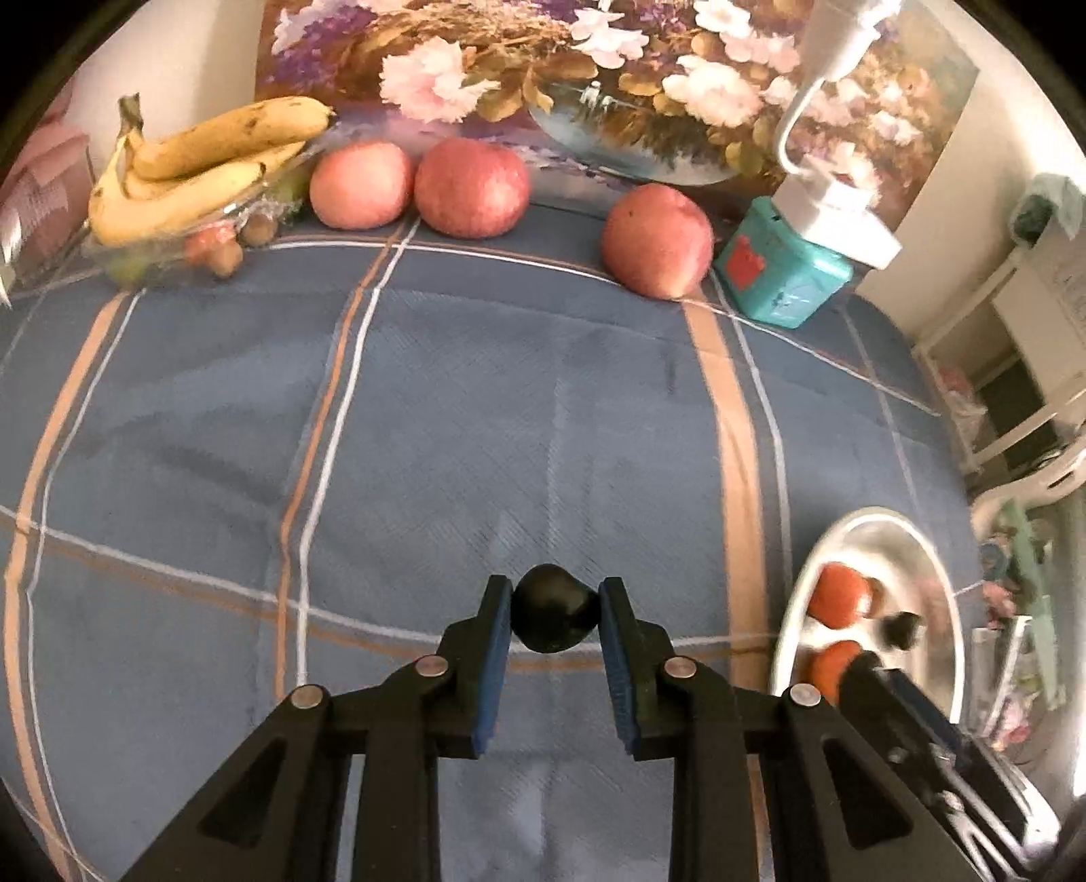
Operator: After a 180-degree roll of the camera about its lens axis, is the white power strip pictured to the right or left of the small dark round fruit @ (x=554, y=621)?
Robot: left
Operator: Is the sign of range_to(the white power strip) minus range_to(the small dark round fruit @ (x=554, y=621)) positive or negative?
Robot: positive
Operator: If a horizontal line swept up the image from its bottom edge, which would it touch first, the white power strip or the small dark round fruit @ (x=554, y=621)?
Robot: the small dark round fruit
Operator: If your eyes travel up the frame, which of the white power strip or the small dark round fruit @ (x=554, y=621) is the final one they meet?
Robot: the white power strip
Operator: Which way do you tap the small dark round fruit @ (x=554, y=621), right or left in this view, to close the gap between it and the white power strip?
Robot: right
